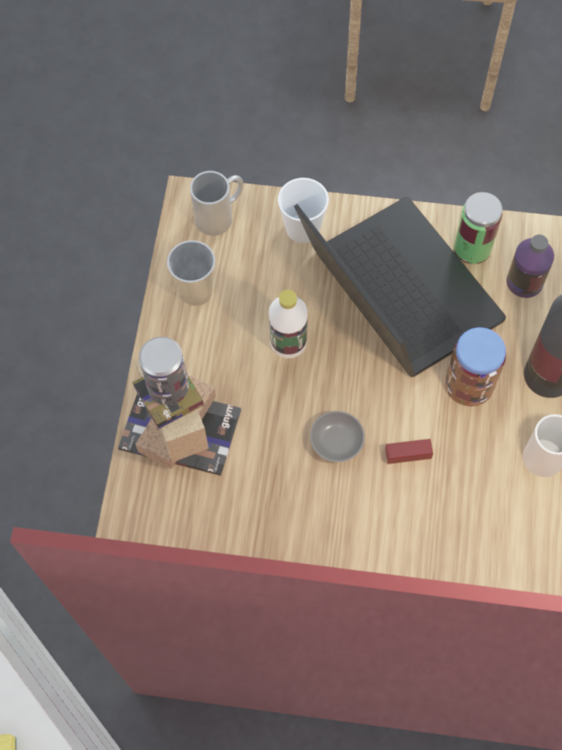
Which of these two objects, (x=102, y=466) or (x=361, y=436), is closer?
(x=361, y=436)

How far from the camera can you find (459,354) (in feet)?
6.20

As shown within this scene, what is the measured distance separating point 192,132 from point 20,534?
1.95 meters

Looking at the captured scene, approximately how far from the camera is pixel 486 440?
1.99 metres

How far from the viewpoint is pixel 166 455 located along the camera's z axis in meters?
1.93

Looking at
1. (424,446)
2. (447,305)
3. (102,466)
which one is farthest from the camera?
(102,466)

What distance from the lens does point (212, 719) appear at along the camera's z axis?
2.56 metres

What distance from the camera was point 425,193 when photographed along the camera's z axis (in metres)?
3.12

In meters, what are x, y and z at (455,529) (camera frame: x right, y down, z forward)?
(0.291, 0.257, 1.921)

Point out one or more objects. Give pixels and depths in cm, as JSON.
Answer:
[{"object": "can", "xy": [164, 370], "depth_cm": 172.6}, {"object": "bowl", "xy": [337, 436], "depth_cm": 198.7}]

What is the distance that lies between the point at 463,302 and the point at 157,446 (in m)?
0.61

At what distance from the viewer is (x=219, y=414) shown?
200.1 cm

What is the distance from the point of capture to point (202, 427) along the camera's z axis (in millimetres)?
1845

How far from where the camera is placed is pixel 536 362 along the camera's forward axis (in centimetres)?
194.4

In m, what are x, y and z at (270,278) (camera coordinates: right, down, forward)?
(-0.020, -0.177, 2.120)

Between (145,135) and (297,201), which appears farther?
(145,135)

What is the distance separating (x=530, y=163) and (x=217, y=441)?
1573 millimetres

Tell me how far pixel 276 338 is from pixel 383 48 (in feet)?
5.30
